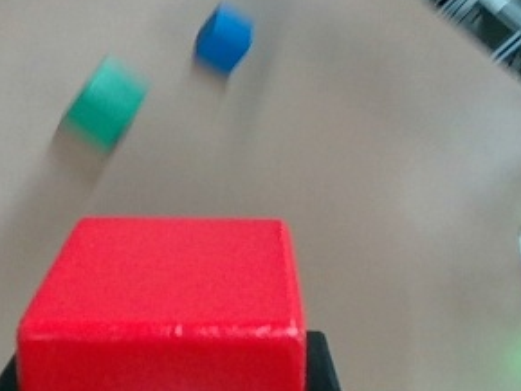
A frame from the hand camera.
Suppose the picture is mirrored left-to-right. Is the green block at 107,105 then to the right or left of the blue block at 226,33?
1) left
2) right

2)

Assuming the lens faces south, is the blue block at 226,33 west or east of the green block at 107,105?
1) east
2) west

2)

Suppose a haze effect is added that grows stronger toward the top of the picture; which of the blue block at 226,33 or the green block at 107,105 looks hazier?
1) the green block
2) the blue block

2)

